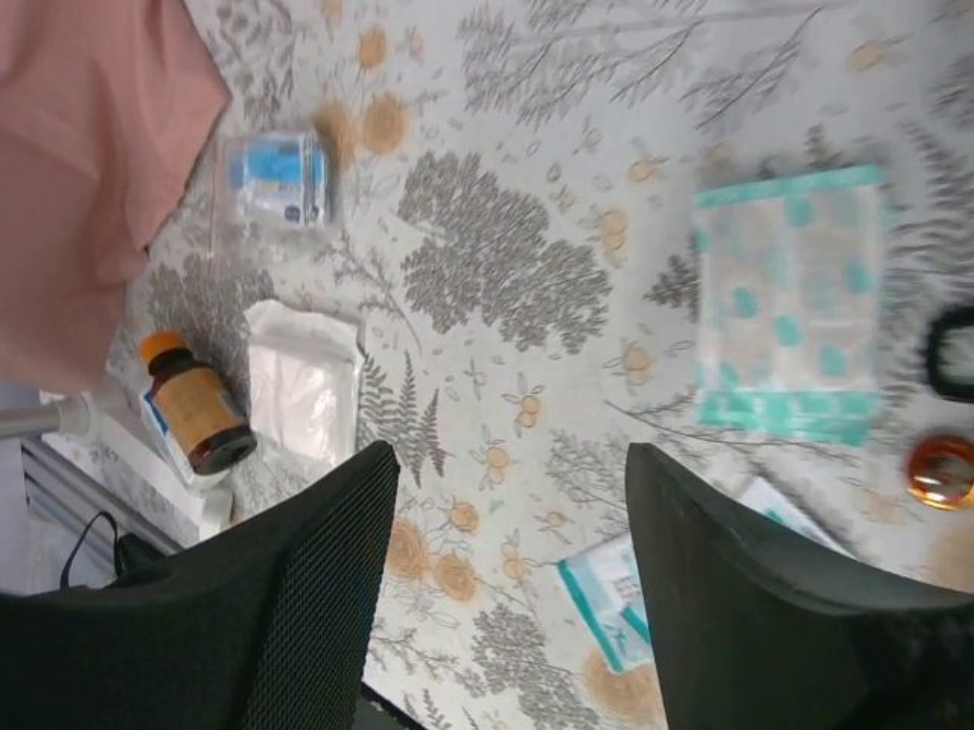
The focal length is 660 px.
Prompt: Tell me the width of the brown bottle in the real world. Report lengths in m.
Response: around 0.042 meters

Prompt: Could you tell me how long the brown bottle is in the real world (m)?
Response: around 0.103 meters

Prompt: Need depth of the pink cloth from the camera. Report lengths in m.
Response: around 0.422 meters

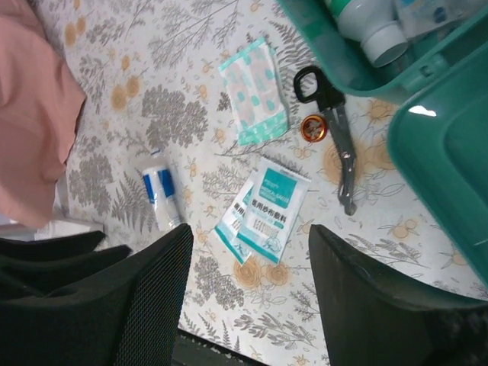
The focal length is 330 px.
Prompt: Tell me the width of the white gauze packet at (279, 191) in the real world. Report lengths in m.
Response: around 0.054 meters

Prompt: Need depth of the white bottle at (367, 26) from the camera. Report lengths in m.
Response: around 0.242 meters

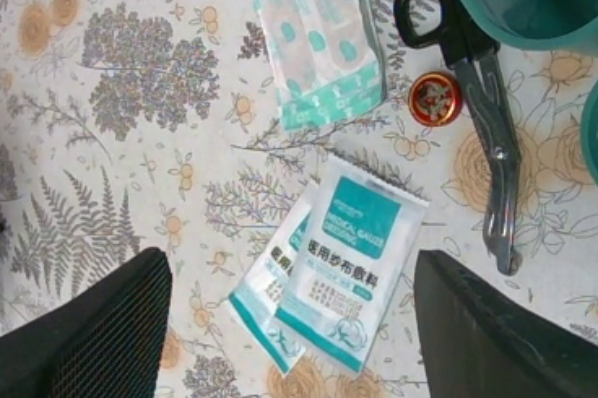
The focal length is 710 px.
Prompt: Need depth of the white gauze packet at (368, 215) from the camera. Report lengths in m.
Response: around 0.355 meters

